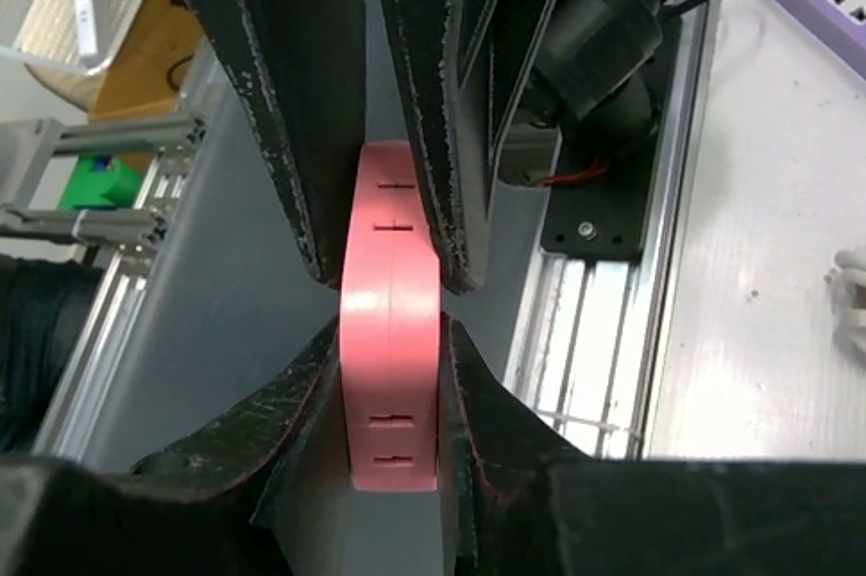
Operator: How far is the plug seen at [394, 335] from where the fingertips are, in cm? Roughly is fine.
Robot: The gap is 3 centimetres.
